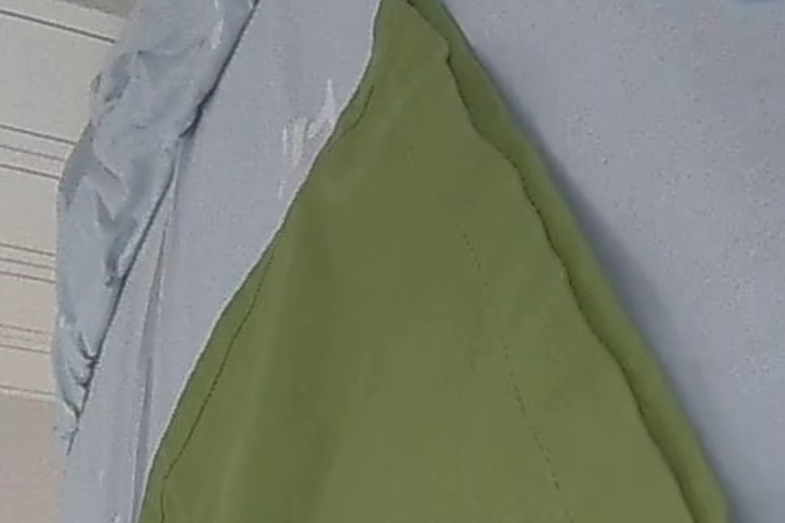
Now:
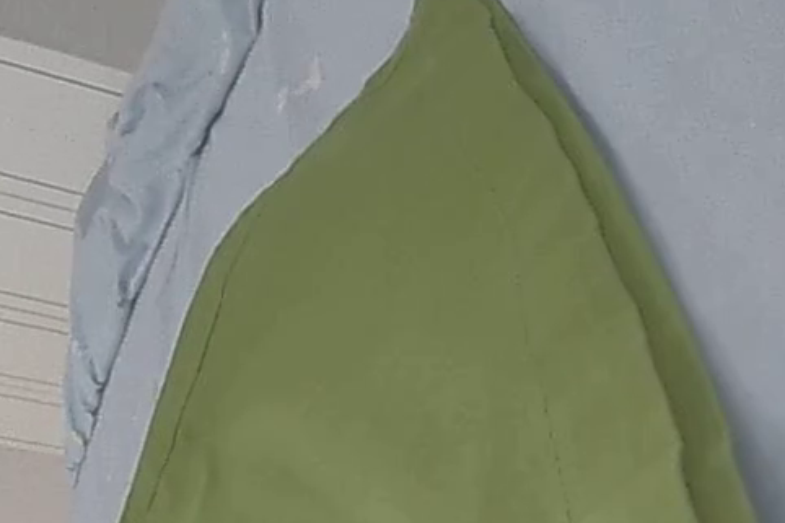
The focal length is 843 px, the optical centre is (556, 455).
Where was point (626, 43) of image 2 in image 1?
out of view
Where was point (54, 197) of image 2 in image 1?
[43, 147]
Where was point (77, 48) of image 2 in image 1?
out of view
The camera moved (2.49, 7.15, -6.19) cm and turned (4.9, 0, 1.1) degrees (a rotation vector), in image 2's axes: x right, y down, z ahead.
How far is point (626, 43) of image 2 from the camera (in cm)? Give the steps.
Same point in image 1: out of view, so can't triangulate
Estimated depth ≈ 15.2 cm
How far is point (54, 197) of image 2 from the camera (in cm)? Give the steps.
Same point in image 1: (43, 147)
Lens distortion: too large to triangulate
Estimated depth ≈ 143.2 cm
